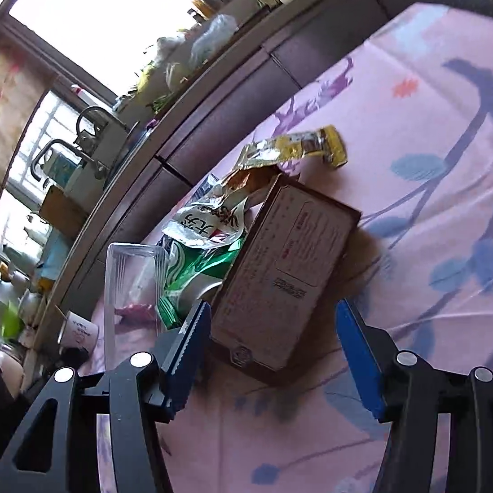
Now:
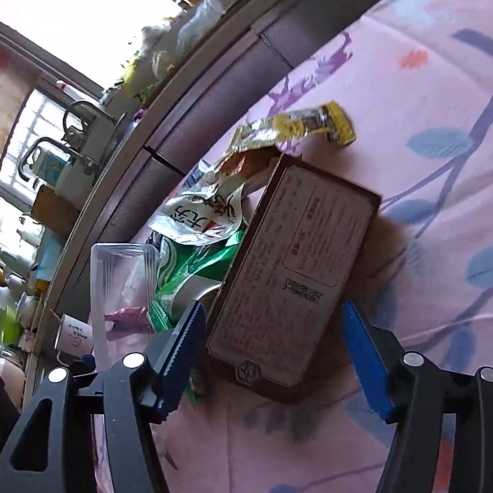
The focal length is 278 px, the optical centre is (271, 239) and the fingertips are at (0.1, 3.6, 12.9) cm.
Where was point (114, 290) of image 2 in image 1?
[123, 288]
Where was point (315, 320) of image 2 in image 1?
[299, 313]
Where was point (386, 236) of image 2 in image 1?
[363, 247]
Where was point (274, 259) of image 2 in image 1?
[267, 261]
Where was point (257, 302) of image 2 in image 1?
[251, 297]
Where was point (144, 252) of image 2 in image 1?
[155, 254]
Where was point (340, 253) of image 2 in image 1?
[322, 259]
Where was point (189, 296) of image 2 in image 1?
[195, 291]
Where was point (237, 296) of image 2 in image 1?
[235, 290]
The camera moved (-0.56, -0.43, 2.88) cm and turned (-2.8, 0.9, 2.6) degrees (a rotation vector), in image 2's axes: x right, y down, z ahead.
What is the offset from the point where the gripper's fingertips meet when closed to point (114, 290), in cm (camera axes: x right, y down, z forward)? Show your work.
Same point in image 1: (123, 288)
Lens distortion: too large to triangulate
Depth by eye ≈ 20.8 cm
Right of the camera ≈ -13.5 cm
Down from the camera ≈ 4.4 cm
Offset = (right, down, depth) - fingertips = (-13.5, 4.4, 20.8) - (0.1, 3.6, 12.9) = (-13.6, 0.8, 7.9) cm
Would the fingertips close on that exact spot? no
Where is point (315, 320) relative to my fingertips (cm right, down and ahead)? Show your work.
Same point in image 1: (299, 313)
Lens distortion: small
Without the rotation = (299, 313) rotated by (2.8, -0.9, -2.6) degrees = (297, 297)
Disparity in y = 297 - 320 = -23 px
Pixels from centre = 297 - 239 = 58 px
Depth = (focal length * move down - pixels from centre * move ahead) / disparity = (278 * (-0.43) - 58 * 2.88) / (-23) = (-119.54 - 167.04) / (-23) = -286.58 / (-23) = 12.5 cm
Right of the camera ≈ 2.1 cm
Down from the camera ≈ 3.8 cm
Offset = (right, down, depth) - fingertips = (2.1, 3.8, 12.5) - (0.1, 3.6, 12.9) = (2.0, 0.2, -0.4) cm
Would the fingertips close on that exact spot? yes
